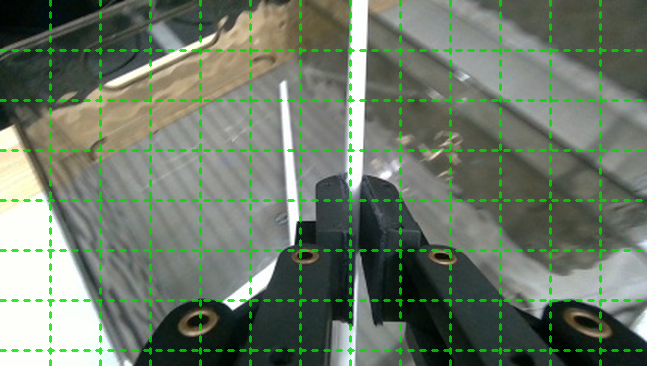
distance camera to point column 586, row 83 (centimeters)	26
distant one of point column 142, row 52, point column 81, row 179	point column 142, row 52
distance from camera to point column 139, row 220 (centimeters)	20
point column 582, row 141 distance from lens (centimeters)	23
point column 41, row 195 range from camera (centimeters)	21
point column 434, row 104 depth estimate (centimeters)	16
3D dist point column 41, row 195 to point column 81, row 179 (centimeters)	7
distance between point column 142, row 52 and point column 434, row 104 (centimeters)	18
